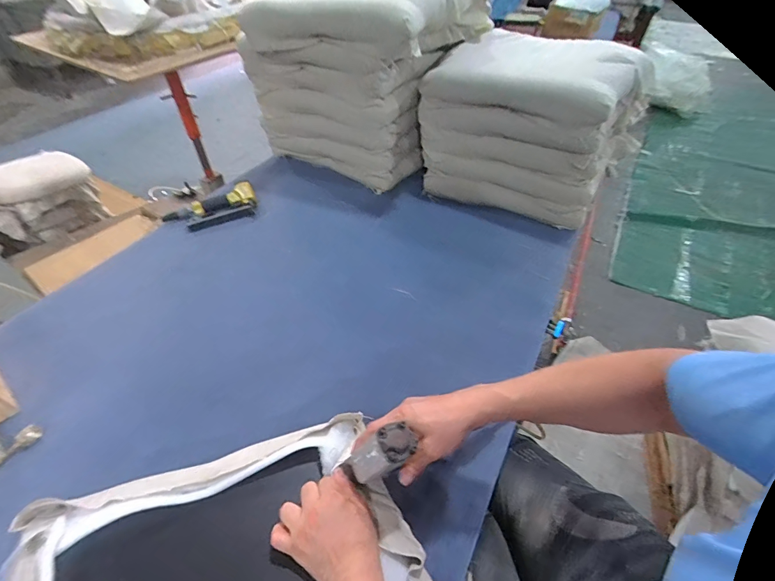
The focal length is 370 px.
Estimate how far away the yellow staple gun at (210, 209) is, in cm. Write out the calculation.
Edges: (164, 221), (251, 184)
Real size ~ 26.8 cm
Size in the image = sqrt((251 - 164)**2 + (221 - 184)**2) = 95 px
Depth = focal length * real size / size in the image = 370 * 26.8 / 95 = 104.4 cm
